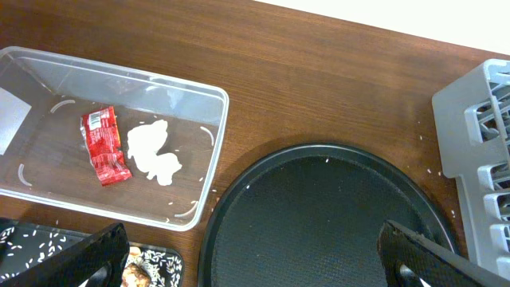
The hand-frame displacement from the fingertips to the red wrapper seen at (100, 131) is 24 cm to the left, 8 cm down and 29 cm forward.
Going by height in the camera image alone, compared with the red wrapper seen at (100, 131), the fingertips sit lower.
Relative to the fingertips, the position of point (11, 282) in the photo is lower.
